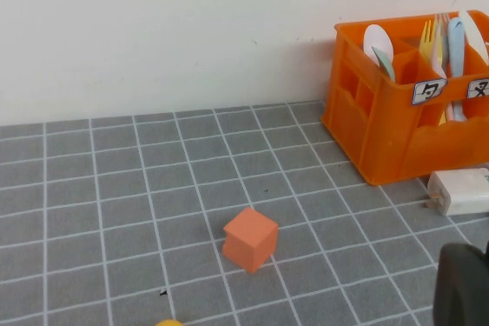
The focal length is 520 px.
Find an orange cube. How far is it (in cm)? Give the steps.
Position in the image: (252, 233)
Edges: (233, 262), (264, 216)
Size in pixels = √((264 - 233)² + (262 - 216)²) = 55 px
Real size ≈ 5.2 cm
Depth = focal length · real size / size in pixels = 520 · 5.2 / 55 = 49.2 cm
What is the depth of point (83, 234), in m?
0.50
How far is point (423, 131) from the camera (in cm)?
56.4
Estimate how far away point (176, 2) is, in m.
0.59
